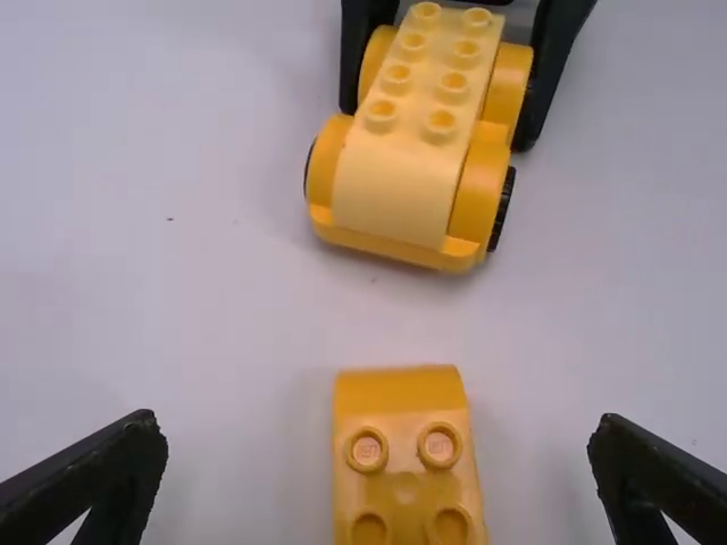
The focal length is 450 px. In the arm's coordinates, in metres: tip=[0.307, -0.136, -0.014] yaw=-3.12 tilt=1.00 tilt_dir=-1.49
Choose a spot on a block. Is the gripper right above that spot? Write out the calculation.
Block: at (403, 489)
Going straight down, the gripper lands at: (376, 440)
Error right in the picture ≈ 0.006 m
Error up in the picture ≈ -0.010 m
Picture right, in the arm's axes = (cos(yaw), sin(yaw)) = (cos(-3.12), sin(-3.12)) = (-1.000, -0.022)
Picture up, in the arm's axes = (-sin(yaw), cos(yaw)) = (0.022, -1.000)
Move = error right × picture right + error up × picture up = 0.006 × (-1.000, -0.022) + (-0.010) × (0.022, -1.000) = (-0.006, 0.010) m
New position = tip + move = (0.307, -0.136) + (-0.006, 0.010) = (0.301, -0.126) m
Length of the move = √((-0.006)² + 0.010²) = 0.012 m
Lined up (within 0.02 m)? 0.012 < 0.02, so yes
